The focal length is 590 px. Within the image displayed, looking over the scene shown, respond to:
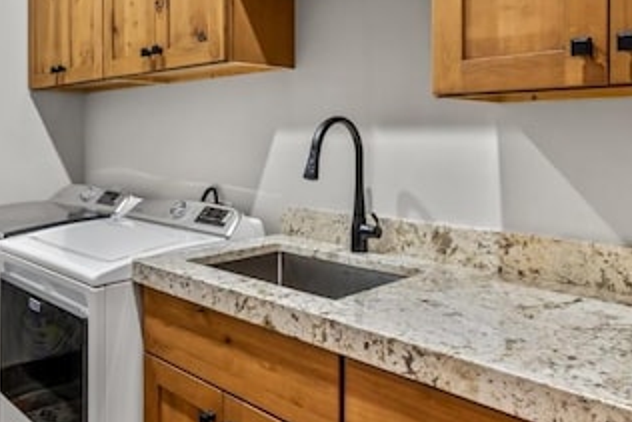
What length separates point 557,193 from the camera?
151cm

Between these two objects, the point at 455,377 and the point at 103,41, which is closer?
the point at 455,377

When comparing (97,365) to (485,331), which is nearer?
(485,331)

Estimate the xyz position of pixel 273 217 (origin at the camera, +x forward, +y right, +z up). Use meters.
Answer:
(2.09, -0.16, -0.02)

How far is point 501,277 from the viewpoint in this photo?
155cm

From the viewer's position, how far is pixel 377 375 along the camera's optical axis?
43.5 inches

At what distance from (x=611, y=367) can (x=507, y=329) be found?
0.60ft

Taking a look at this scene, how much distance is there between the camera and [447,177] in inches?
66.2

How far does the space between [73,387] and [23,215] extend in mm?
967

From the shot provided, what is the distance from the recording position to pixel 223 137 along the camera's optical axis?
222 cm

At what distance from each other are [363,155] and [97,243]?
866mm

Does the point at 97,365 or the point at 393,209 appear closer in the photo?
the point at 97,365

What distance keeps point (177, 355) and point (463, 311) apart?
71cm

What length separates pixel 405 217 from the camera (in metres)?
1.77

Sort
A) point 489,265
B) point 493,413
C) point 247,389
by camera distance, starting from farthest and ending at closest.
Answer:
1. point 489,265
2. point 247,389
3. point 493,413

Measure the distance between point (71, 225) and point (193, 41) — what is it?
34.5 inches

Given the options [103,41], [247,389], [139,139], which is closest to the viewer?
[247,389]

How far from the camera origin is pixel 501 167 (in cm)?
159

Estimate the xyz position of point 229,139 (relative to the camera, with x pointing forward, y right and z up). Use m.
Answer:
(2.20, -0.34, 0.28)

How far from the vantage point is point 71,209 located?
2485 millimetres

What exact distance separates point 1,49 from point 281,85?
58.0 inches

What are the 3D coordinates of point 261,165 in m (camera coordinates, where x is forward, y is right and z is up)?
(2.11, -0.21, 0.17)

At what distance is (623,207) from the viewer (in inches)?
56.2
